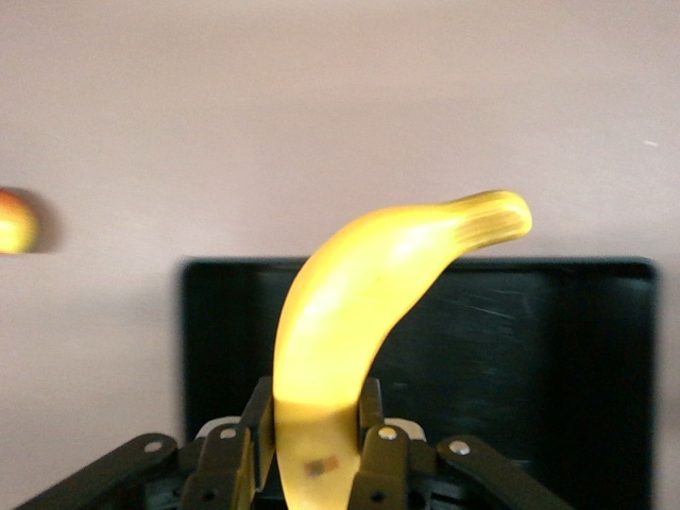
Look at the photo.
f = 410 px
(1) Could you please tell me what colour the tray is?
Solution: It is black.
(2) Which sits further from the lens, the spot at (247, 316) or the banana at (361, 309)?
Solution: The spot at (247, 316).
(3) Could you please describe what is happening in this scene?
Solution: A dark two-fingered gripper is holding a yellow banana upright in front of a black tray. The tray rests on a plain, pale surface. At the left edge, part of a rounded red and yellow object is visible.
(4) What's the z-distance of the spot at (639, 180) from the camera?
Solution: 13.6 inches.
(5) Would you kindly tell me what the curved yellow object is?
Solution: It is a banana, possibly an artificial one.
